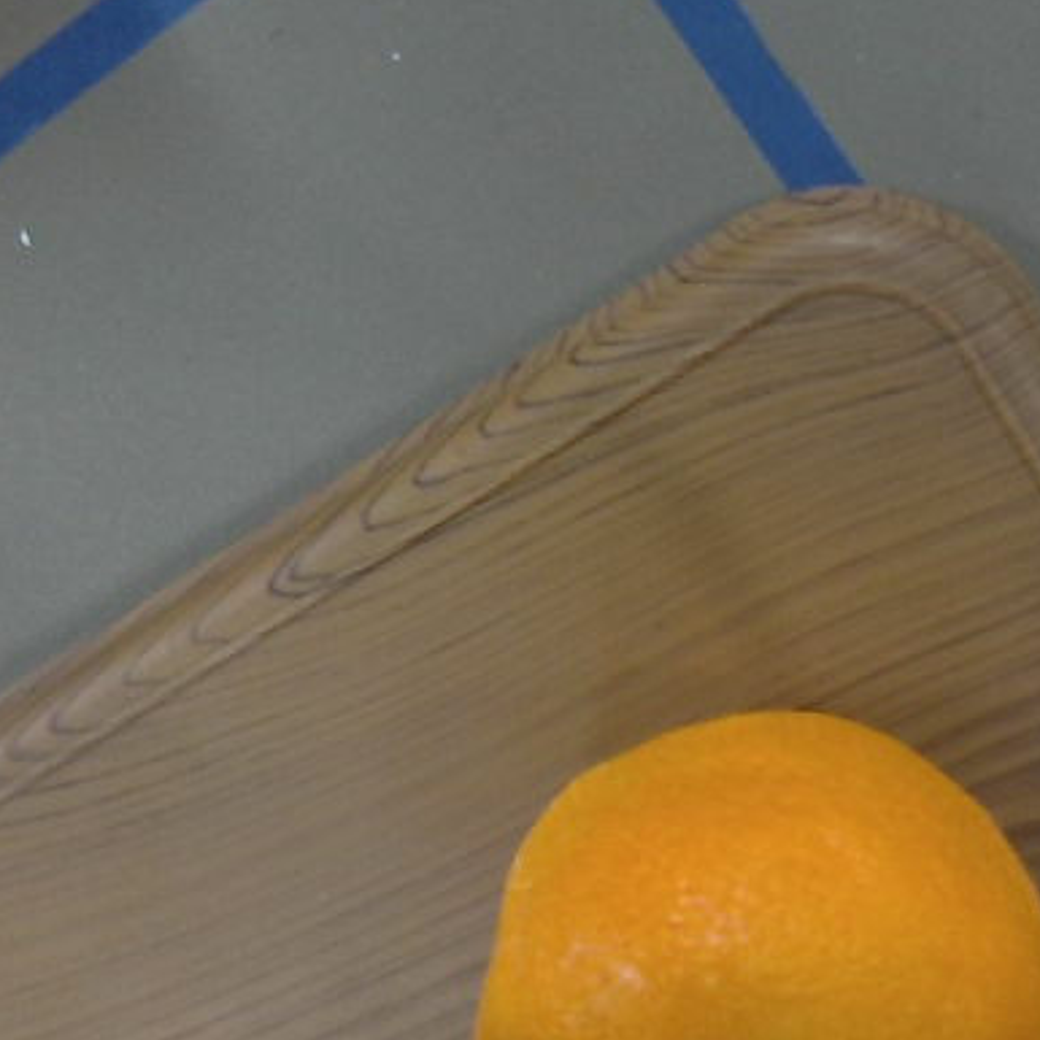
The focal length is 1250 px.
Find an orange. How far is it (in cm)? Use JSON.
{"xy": [763, 879], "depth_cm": 13.6}
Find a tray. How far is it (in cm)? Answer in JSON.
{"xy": [822, 474], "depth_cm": 17.9}
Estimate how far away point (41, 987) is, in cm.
19.5
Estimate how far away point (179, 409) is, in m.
0.200
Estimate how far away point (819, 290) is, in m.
0.178
